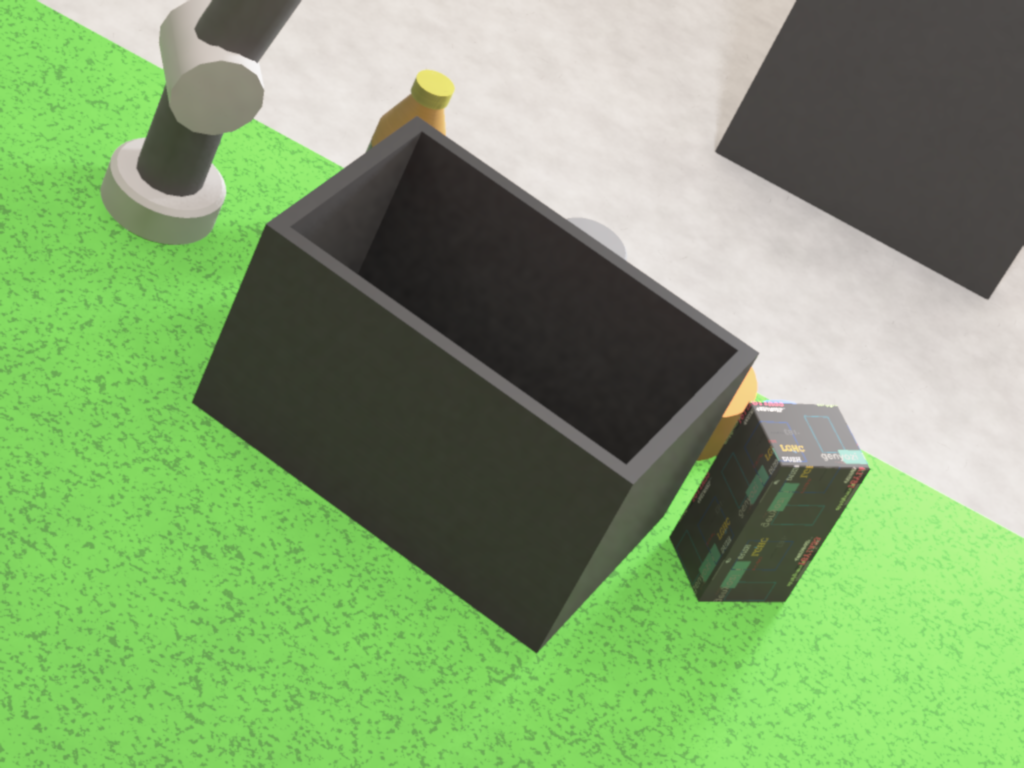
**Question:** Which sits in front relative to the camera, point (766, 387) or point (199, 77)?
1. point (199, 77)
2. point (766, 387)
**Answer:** 1

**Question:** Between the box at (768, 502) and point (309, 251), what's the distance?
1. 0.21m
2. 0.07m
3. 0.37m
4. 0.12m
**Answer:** 3

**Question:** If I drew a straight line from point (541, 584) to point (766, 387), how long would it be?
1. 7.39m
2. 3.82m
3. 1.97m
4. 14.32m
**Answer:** 3

